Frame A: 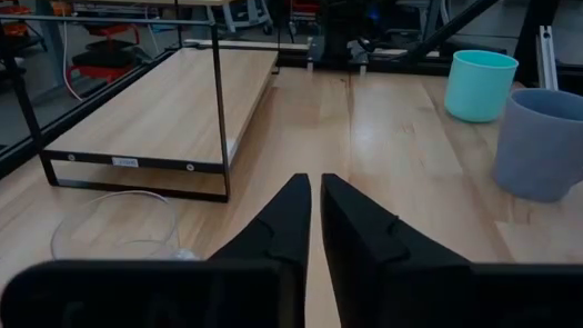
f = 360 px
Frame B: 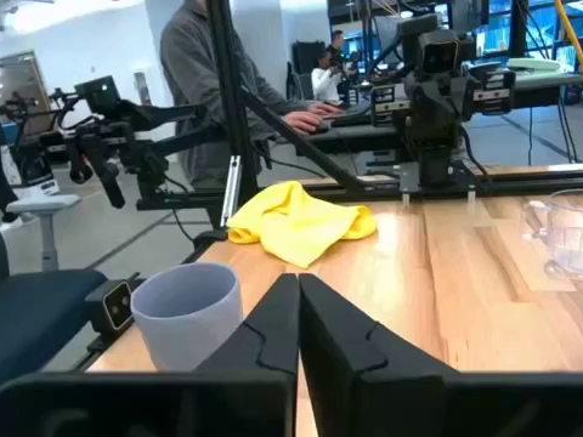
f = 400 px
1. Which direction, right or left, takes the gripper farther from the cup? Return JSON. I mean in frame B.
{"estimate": "right"}
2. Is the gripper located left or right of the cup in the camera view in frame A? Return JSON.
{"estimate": "left"}
